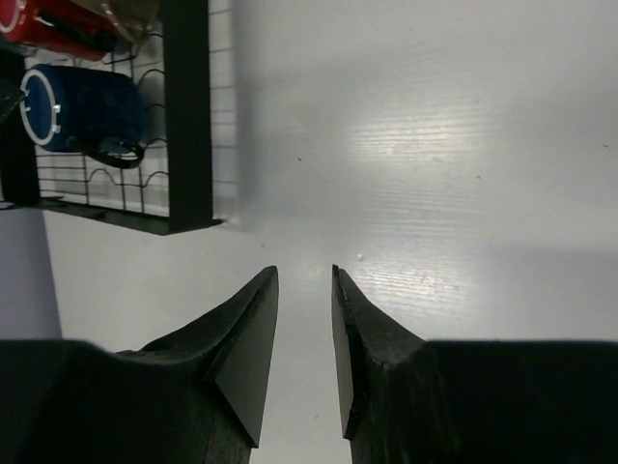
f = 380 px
What is the range offset of the surface at (255,422) behind the surface at (178,346) (cm)? Digits only.
3
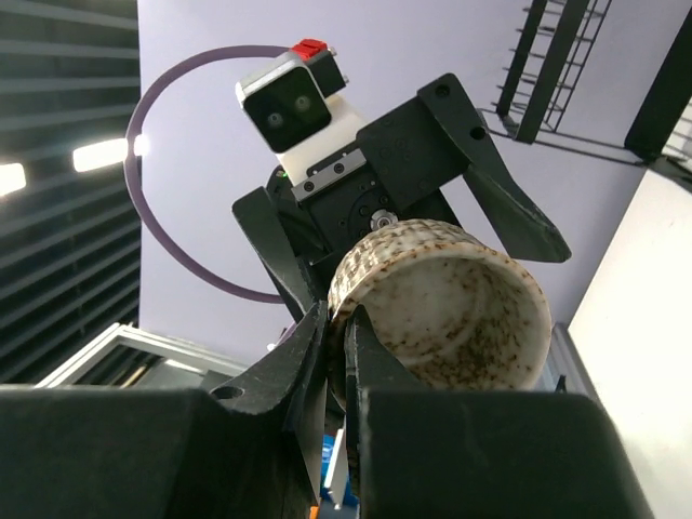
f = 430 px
What is the range offset of the surface at (125,57) behind the surface at (194,189) (cm)? Digits only.
239
